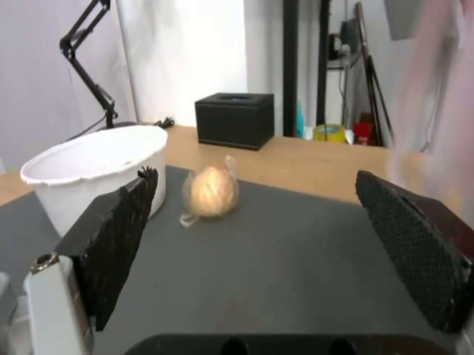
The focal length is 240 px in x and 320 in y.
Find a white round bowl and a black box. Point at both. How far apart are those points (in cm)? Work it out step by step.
White round bowl: pixel (104, 163), depth ~ 51.9 cm
Black box: pixel (232, 120), depth ~ 64.2 cm
Difference in the image plane ~ 29.2 cm
Depth difference = 64.2 - 51.9 = 12.3 cm
Distance = sqrt(difference in the image plane**2 + depth difference**2) = sqrt(29.2**2 + 12.3**2) = 31.7 cm
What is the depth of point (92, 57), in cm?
94.7
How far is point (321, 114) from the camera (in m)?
1.320
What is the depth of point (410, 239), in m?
0.088
